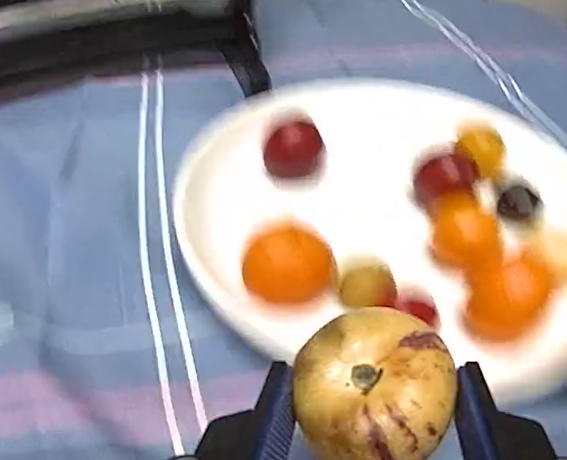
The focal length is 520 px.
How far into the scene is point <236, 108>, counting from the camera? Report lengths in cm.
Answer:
40.6cm
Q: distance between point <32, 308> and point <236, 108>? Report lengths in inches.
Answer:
9.0in
